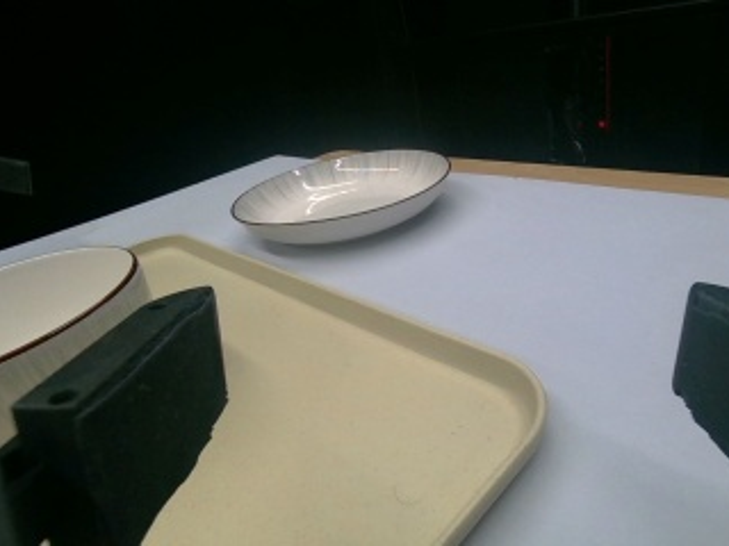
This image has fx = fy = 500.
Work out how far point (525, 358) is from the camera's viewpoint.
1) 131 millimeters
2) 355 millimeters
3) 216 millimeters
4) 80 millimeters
3

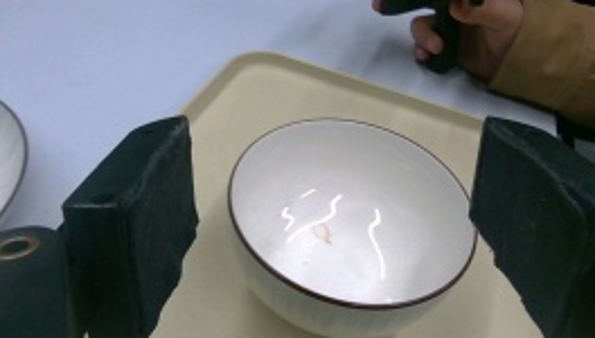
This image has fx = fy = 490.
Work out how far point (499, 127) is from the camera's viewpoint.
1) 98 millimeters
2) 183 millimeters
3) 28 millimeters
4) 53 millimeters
1

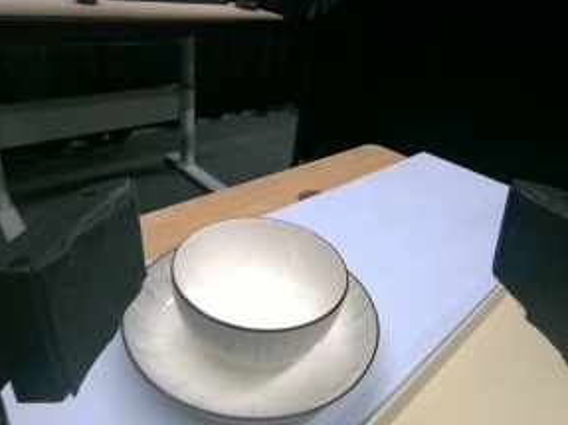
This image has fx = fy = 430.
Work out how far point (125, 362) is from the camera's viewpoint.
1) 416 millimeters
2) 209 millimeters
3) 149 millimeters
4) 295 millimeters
4

